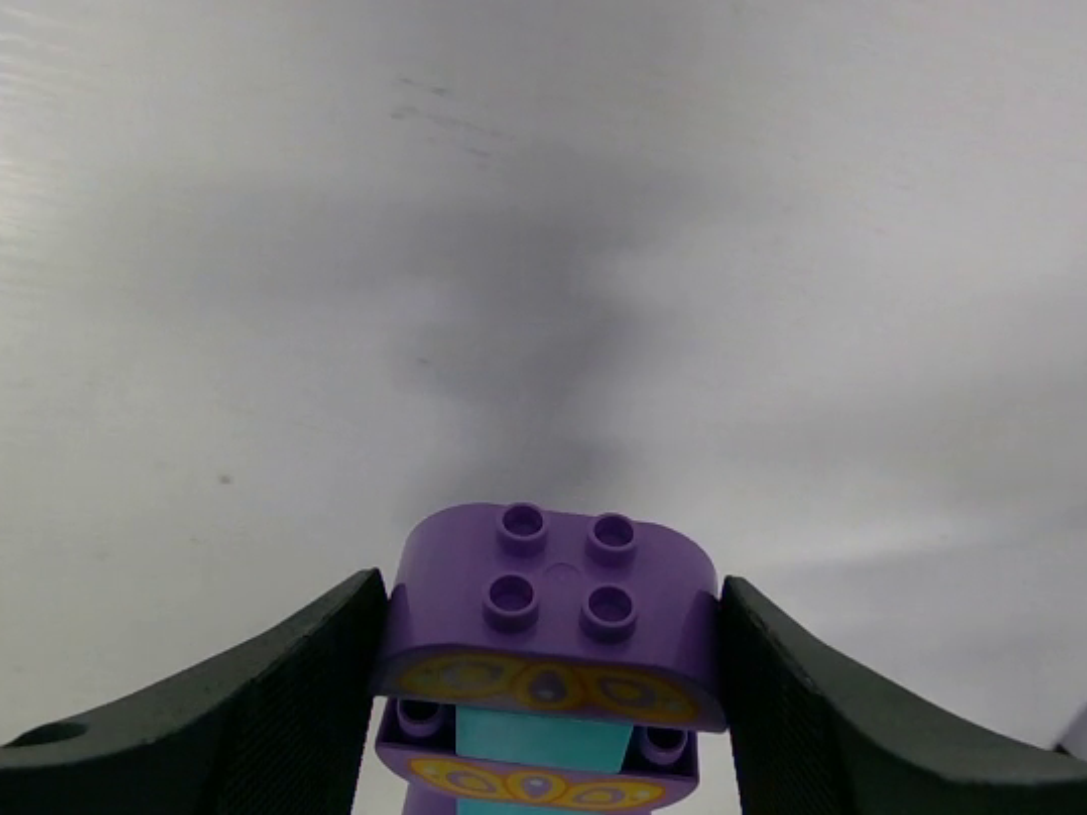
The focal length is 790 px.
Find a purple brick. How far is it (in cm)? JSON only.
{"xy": [529, 610], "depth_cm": 11.9}
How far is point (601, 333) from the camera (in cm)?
23.8
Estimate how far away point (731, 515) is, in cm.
30.7
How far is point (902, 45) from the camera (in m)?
0.219
